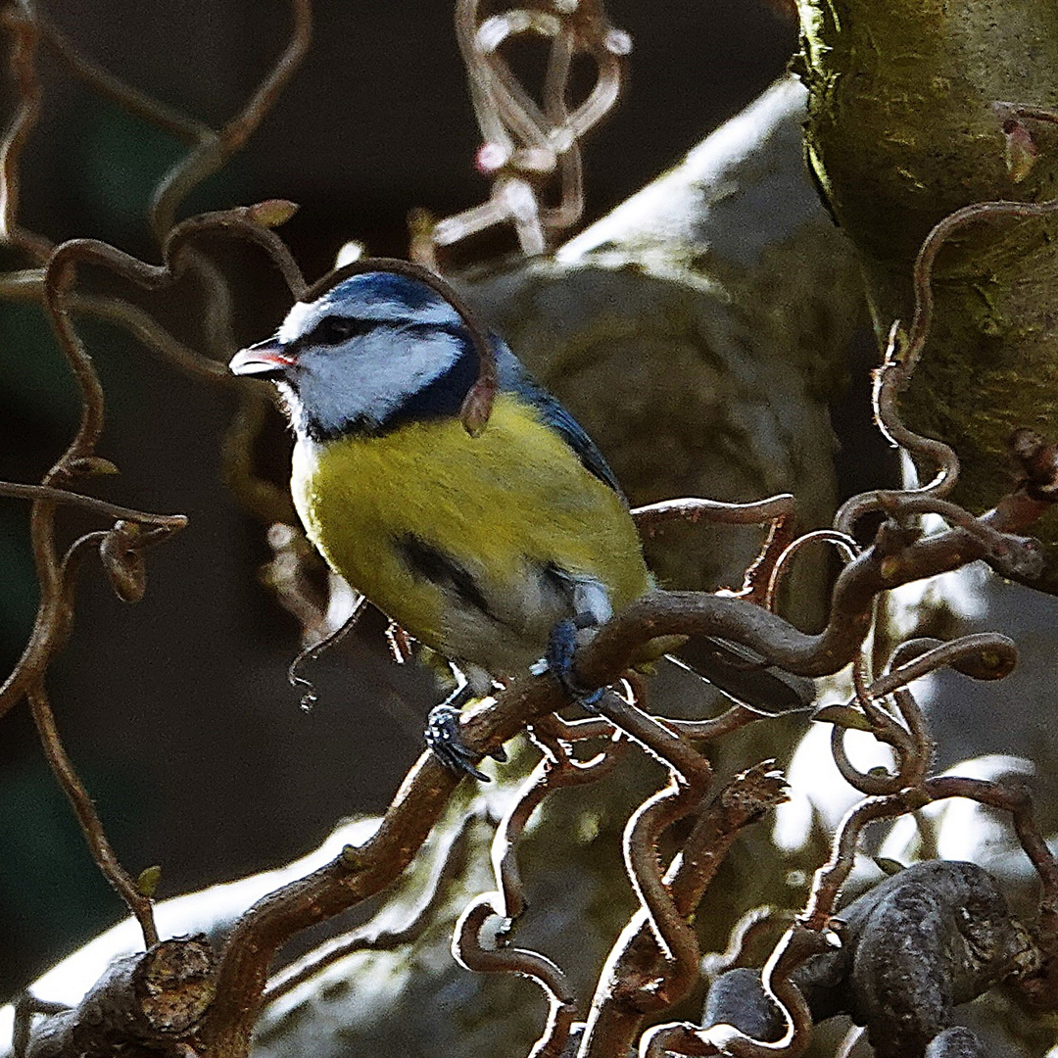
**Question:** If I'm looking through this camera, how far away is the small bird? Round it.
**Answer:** 0.42 metres

